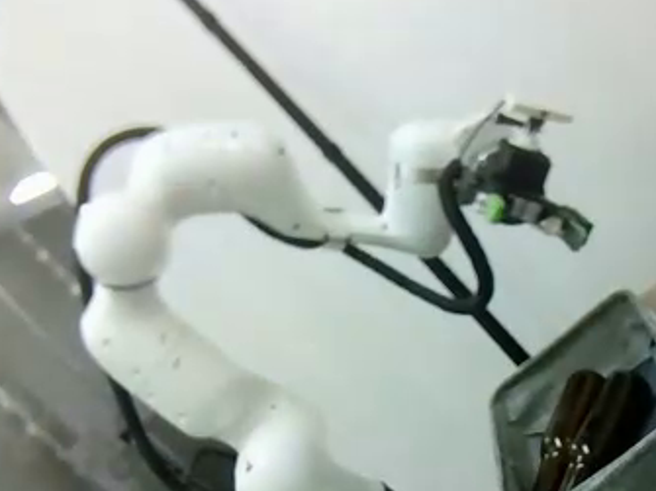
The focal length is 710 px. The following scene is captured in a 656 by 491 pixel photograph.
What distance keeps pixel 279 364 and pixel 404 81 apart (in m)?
0.689

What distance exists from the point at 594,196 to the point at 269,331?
2.450ft

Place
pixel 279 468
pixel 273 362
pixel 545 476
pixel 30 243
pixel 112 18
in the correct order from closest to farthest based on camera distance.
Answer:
pixel 545 476 < pixel 279 468 < pixel 112 18 < pixel 273 362 < pixel 30 243

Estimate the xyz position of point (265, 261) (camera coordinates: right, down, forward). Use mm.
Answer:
(-132, 31, 1483)

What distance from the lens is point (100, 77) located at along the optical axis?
4.963ft

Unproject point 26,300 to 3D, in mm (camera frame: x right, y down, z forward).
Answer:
(-1453, 227, 3208)

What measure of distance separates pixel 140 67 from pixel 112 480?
230.5 cm

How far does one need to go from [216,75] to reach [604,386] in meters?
0.982

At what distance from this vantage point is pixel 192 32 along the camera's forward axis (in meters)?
1.350

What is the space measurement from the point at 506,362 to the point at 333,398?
423 mm

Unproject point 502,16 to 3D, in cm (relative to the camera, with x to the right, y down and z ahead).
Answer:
(30.8, -43.0, 124.5)

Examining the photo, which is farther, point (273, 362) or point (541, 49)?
point (273, 362)

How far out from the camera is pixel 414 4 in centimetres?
127.2

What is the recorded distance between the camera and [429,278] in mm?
1335

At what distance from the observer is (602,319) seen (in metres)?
0.786

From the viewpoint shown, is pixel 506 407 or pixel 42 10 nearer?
pixel 506 407

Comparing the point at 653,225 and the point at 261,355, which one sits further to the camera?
the point at 261,355

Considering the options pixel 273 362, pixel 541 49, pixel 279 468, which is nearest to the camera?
pixel 279 468

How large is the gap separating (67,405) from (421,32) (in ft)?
8.468

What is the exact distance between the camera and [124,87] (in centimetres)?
149.6

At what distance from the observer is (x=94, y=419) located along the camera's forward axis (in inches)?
126.77

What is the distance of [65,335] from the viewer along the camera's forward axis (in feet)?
10.898

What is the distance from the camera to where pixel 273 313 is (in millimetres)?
1532
